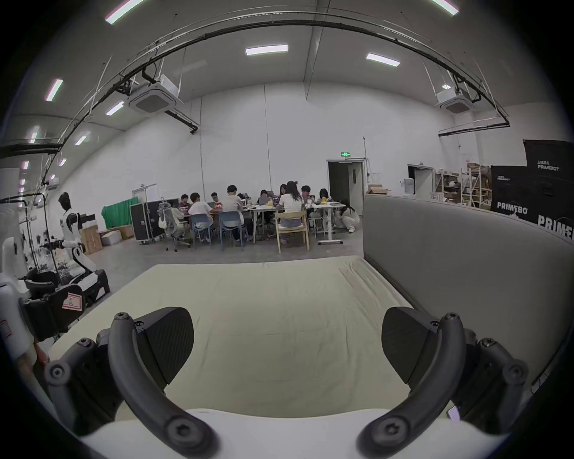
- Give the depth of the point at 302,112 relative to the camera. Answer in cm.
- 528.1 centimetres
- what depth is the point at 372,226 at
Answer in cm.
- 112.1 centimetres
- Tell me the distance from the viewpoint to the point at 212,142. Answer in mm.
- 5415 millimetres
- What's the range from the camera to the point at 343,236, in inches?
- 147.1 inches
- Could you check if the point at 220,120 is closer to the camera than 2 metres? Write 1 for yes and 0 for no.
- 0
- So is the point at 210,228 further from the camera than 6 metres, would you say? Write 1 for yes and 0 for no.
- 0
